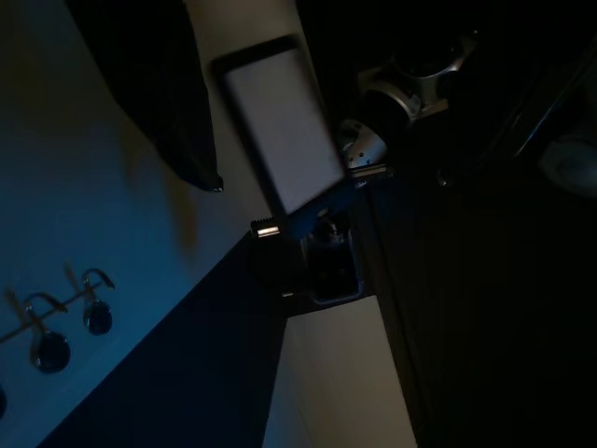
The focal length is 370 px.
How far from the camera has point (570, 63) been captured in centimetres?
6.5

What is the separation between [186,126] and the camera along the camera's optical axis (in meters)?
0.08

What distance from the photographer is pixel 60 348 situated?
0.22 m

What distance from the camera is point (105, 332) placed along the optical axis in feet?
0.86

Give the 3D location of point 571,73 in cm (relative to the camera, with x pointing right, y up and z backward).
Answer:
(4.9, 2.8, -6.5)

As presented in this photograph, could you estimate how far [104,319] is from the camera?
26.5 centimetres

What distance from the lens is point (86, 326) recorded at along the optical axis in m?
0.25

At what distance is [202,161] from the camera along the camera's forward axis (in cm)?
9.5

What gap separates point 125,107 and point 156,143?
1.1cm

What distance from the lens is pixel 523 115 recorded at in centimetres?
7.5

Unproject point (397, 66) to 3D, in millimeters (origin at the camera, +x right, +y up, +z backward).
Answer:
(100, 165, -370)

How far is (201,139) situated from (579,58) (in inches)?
3.04

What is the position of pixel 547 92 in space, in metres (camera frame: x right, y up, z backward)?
(0.047, 0.026, -0.069)

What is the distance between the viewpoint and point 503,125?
0.258 ft
